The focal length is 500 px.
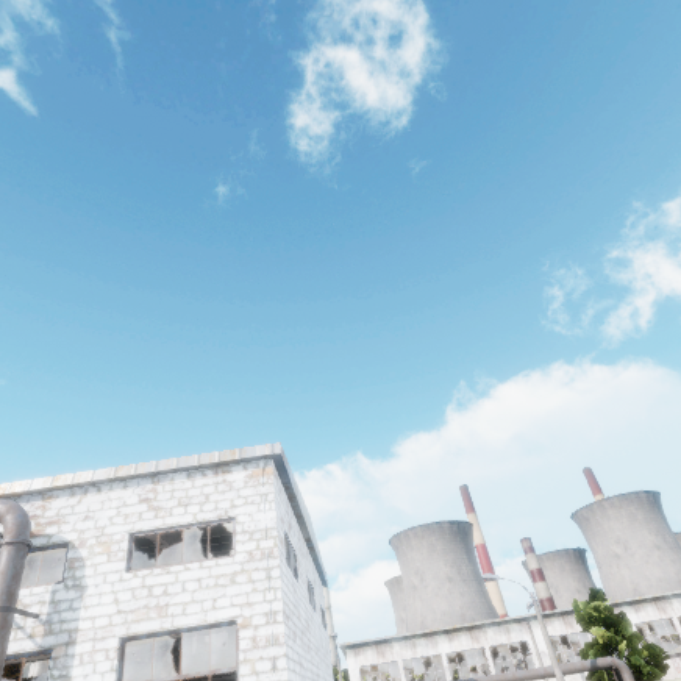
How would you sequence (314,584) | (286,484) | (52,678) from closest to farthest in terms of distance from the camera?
1. (52,678)
2. (286,484)
3. (314,584)

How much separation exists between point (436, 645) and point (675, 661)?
2403 centimetres

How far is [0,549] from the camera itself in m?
11.8

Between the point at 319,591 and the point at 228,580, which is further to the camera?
the point at 319,591

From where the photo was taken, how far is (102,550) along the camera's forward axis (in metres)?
12.8

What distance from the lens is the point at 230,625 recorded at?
1165cm

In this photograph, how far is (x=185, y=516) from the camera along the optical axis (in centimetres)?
1323

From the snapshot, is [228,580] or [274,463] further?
[274,463]

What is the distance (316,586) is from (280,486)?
37.1ft

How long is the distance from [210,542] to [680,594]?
4951 cm

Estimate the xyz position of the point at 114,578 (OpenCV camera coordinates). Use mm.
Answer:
(-5845, 6270, 12301)

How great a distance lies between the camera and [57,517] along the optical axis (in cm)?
1336

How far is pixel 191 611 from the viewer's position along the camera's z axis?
463 inches

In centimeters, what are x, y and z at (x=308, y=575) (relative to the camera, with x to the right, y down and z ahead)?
(-139, 1005, 2017)

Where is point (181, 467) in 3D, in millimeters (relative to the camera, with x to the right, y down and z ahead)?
(-4538, 3772, 13837)

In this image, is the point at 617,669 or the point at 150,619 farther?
the point at 617,669

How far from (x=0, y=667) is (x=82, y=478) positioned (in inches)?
186

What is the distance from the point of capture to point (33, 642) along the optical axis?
451 inches

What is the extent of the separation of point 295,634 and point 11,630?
7178 mm

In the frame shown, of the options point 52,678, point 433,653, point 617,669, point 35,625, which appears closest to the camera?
point 52,678

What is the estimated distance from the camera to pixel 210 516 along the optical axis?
1320 cm

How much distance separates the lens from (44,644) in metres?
11.4

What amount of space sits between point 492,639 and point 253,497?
143 feet
